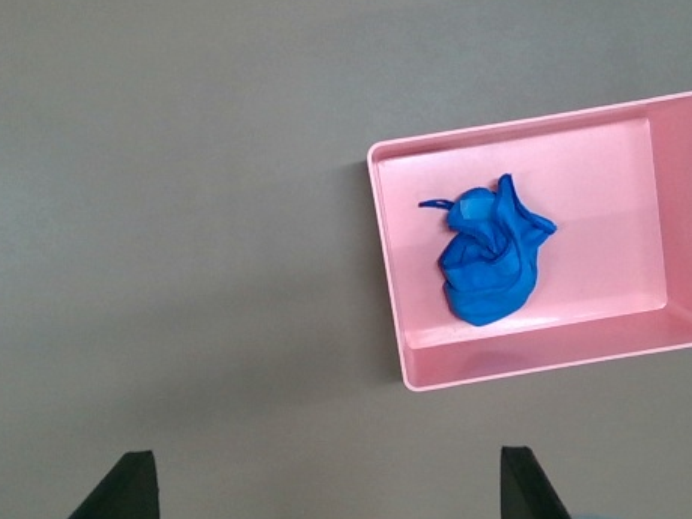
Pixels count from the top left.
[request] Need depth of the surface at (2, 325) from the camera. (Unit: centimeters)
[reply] 67.0 cm.
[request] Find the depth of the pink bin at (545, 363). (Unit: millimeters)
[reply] 574 mm.
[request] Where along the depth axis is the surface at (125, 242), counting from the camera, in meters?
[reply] 0.650 m.
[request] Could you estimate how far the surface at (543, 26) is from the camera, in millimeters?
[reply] 599 mm.
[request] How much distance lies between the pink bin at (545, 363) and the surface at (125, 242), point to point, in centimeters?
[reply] 46.4 cm.
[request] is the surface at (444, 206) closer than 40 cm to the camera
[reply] No.
